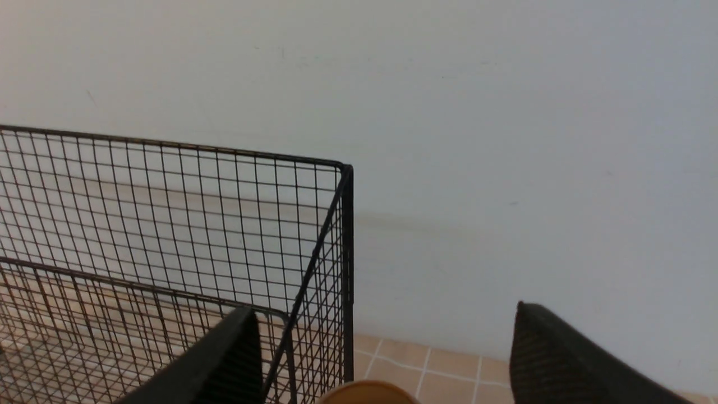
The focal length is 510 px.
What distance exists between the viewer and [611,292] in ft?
1.397

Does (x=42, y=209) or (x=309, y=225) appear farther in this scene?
(x=42, y=209)

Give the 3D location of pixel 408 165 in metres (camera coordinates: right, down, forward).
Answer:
(0.033, -0.039, 0.424)

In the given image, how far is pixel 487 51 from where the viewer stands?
0.366m

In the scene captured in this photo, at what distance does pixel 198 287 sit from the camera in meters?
0.560

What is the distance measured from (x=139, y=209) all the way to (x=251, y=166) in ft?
0.465

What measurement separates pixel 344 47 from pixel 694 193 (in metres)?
0.280

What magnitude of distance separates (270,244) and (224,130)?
119 millimetres

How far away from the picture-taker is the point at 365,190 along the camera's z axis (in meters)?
0.448

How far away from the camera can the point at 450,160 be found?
0.412 meters

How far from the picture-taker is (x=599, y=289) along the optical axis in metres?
0.428

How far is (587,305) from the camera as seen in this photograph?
17.24 inches

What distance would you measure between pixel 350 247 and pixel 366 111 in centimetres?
13.9

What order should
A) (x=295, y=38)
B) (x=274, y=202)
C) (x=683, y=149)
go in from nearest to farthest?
1. (x=683, y=149)
2. (x=295, y=38)
3. (x=274, y=202)

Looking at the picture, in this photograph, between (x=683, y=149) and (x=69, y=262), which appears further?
(x=69, y=262)

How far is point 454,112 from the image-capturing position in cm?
39.3

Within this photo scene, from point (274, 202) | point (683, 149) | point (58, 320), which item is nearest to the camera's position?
point (683, 149)

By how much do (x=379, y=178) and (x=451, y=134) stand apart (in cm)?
7.4

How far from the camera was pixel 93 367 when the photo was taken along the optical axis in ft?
1.580

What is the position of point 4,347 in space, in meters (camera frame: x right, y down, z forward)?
(-0.359, 0.134, 0.500)

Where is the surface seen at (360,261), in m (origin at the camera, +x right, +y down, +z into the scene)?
(-0.008, 0.048, 0.485)

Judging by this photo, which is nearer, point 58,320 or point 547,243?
point 547,243

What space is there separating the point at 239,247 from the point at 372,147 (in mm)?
181
